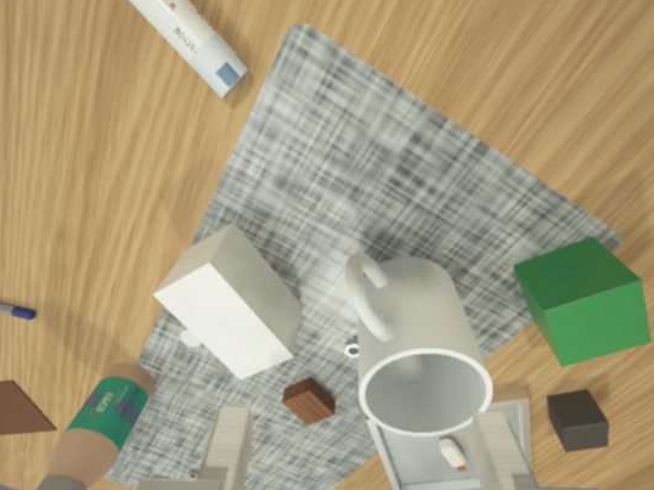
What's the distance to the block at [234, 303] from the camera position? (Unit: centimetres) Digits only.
22
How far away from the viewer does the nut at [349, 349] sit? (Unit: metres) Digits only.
0.30
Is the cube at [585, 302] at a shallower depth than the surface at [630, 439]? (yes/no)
Yes
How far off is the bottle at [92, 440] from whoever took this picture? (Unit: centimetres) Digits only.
27
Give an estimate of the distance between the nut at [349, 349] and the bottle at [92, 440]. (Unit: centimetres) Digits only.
20
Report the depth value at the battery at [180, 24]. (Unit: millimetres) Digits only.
183
